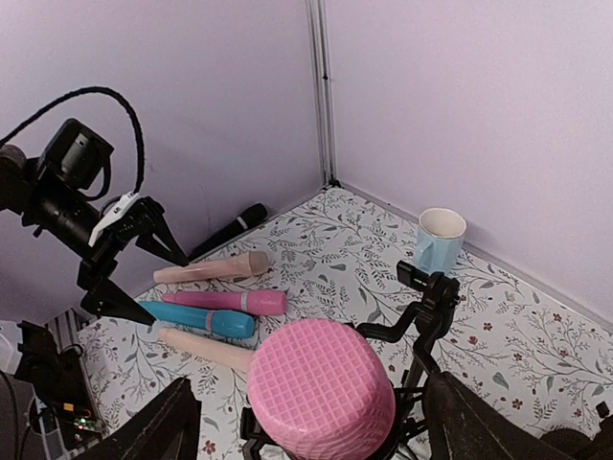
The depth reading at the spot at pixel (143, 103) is 51.1cm.
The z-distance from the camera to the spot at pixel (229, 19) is 53.8cm.
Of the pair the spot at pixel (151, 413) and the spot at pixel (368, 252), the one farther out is the spot at pixel (368, 252).
